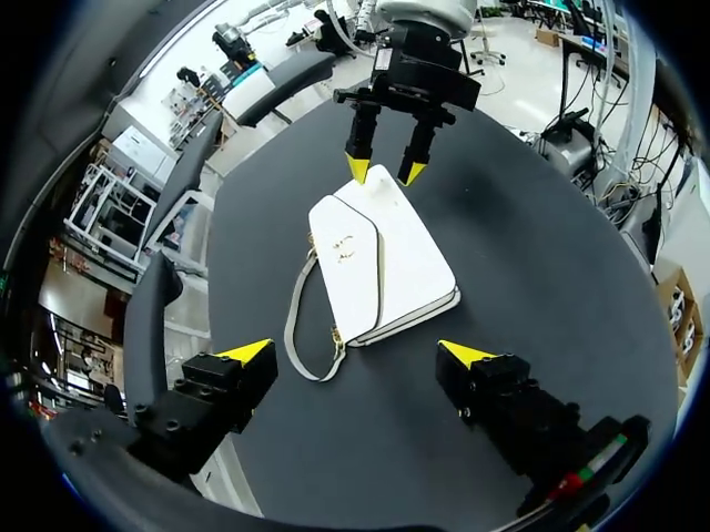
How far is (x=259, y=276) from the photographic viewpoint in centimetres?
40.7

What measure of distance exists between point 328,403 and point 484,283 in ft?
0.79

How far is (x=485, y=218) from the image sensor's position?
0.27 metres

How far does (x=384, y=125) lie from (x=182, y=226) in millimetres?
3956

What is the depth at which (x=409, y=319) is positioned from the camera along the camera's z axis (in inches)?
8.93

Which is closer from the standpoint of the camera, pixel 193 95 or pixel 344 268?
pixel 344 268

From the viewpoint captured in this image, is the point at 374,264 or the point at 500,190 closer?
the point at 374,264

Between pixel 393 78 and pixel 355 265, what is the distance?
0.19 metres

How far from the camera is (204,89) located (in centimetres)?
287.0

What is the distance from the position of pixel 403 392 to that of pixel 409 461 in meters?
0.09

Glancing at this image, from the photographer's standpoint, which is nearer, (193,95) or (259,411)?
(259,411)

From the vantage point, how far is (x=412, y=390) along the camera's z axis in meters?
0.23

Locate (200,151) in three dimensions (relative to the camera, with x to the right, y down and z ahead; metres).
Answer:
(-1.152, -0.840, 1.327)

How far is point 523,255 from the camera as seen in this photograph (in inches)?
8.96

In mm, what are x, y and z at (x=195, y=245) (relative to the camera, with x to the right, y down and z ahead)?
(-2097, -241, 2590)

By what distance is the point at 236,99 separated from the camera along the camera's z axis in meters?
1.06

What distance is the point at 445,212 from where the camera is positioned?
11.62 inches

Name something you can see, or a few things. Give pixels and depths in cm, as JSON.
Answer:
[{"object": "dark table", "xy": [533, 254], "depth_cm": 22.1}, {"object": "white bag", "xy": [388, 261], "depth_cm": 23.9}]
